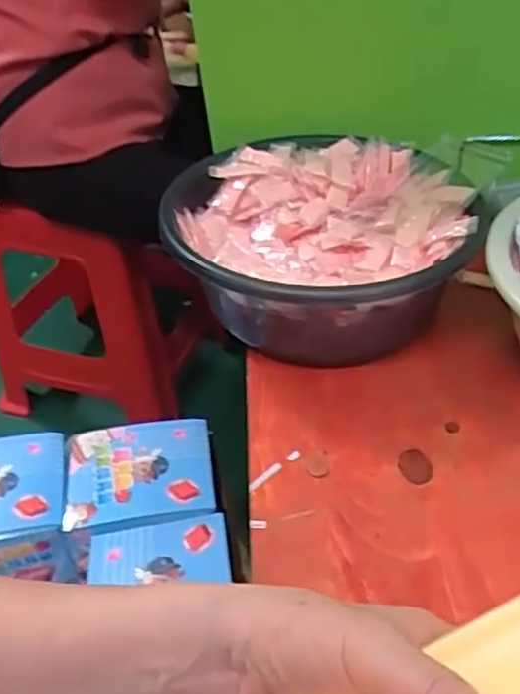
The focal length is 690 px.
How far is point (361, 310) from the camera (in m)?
0.54
